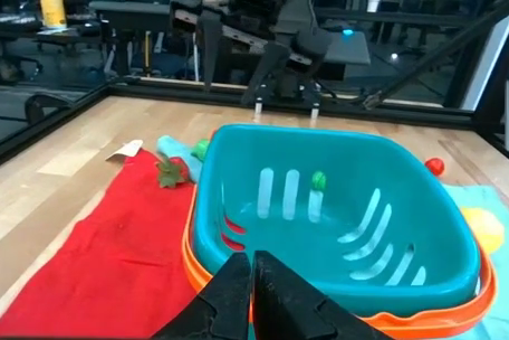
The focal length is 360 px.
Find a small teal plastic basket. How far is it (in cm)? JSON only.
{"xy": [372, 235], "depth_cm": 32.3}
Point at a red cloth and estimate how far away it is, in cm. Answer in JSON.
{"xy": [108, 291], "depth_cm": 27.4}
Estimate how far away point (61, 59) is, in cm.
352.5
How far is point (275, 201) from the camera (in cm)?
37.8
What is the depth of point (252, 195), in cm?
37.4
